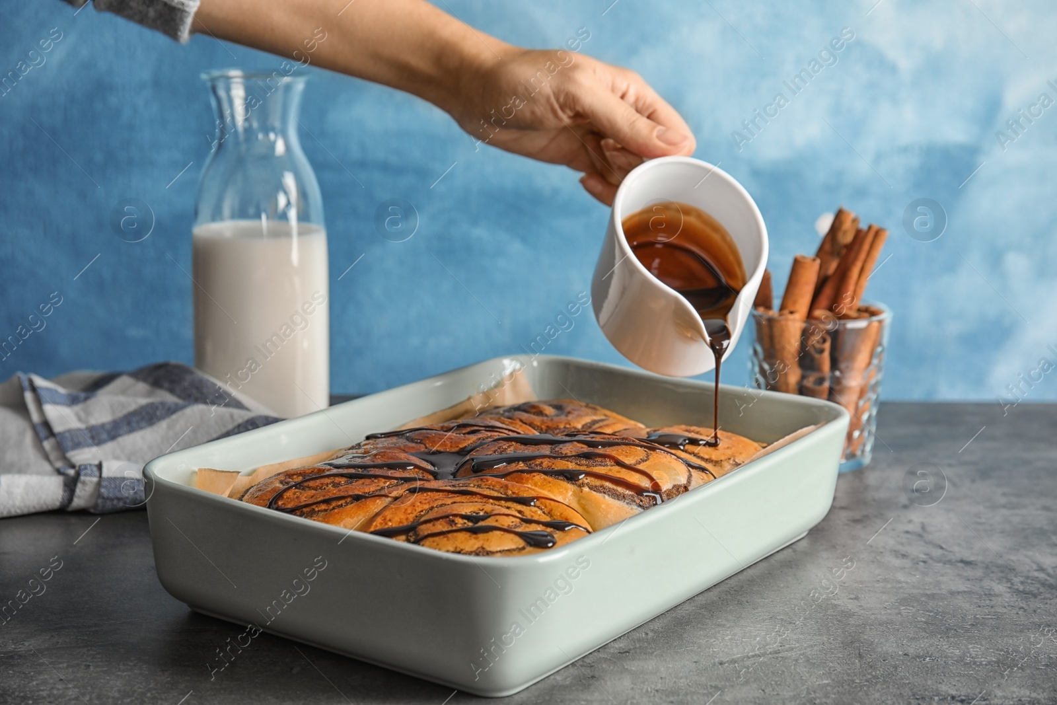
open gripper how much for the glass holder with cinnamon sticks @ (828, 331)? (Unit: millimetres)
Answer:
76 millimetres
Quick check: width of the glass milk bottle @ (262, 250)? (Unit: millimetres)
Answer:
80 millimetres
The glass milk bottle @ (262, 250) — real length? (Unit: millimetres)
Answer:
205 millimetres
The cinnamon stick @ (853, 274) width? (Unit: millimetres)
Answer:
14 millimetres
Please work out how wide the white ceramic pitcher @ (648, 298) is. (Unit: millimetres)
Answer:
79 millimetres
